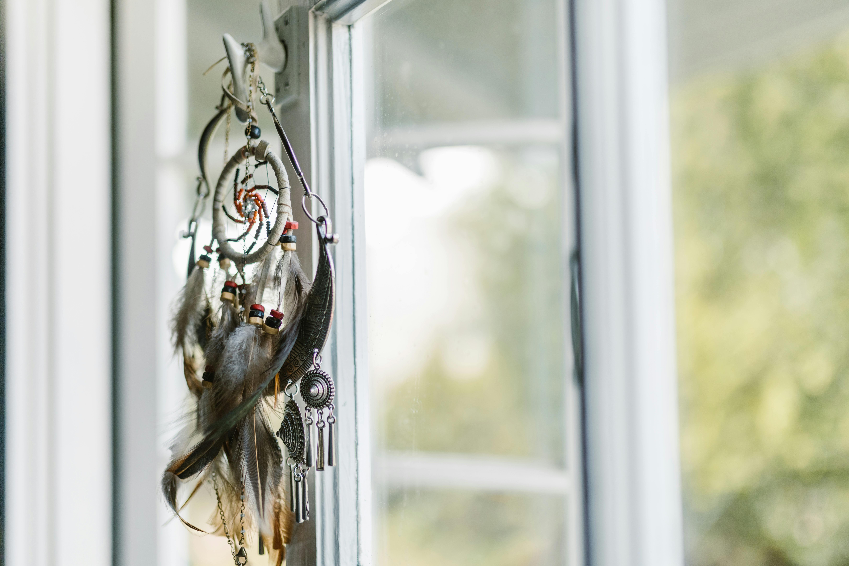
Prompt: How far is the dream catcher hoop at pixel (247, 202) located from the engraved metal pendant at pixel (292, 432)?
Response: Somewhere around 12.8 cm.

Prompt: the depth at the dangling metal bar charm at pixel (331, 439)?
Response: Looks like 28.8 cm.

